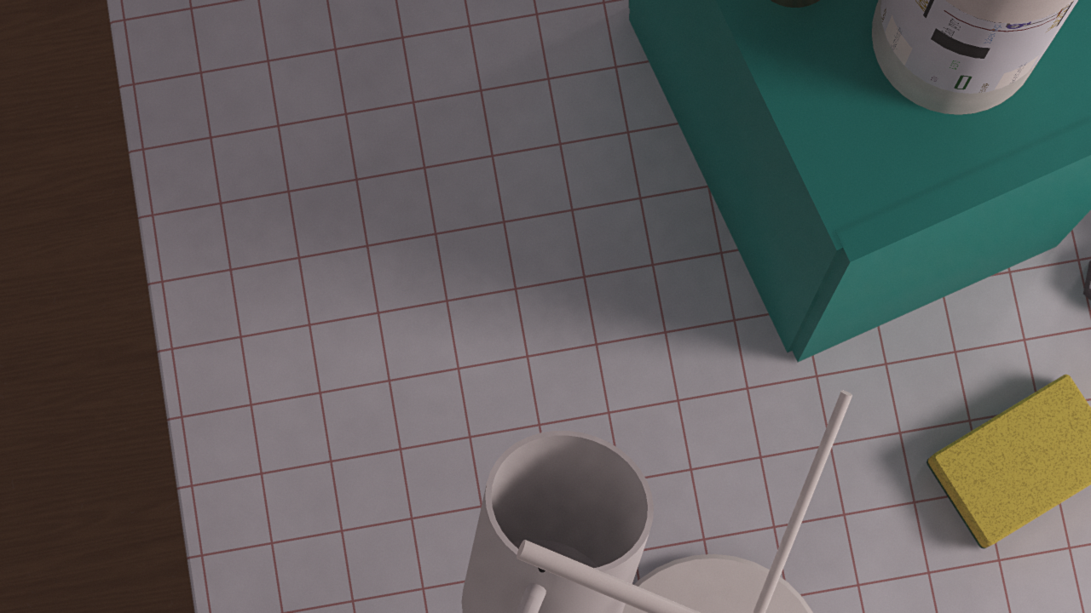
Prompt: Quick one: pixel <142, 103> nearer the lens than pixel <779, 574>? Reply YES or NO.
Response: NO.

Prompt: Quick one: pixel <991, 42> nearer the lens than pixel <703, 433>? Reply YES or NO.
Response: YES.

Prompt: Depth to the sponge at <1018, 462>, please. Round it. Tell me briefly.
Response: Roughly 1.4 m.

Prompt: Find the depth of pixel <244, 380>. Round it. Answer in a sentence.
Response: It's about 1.5 m away.

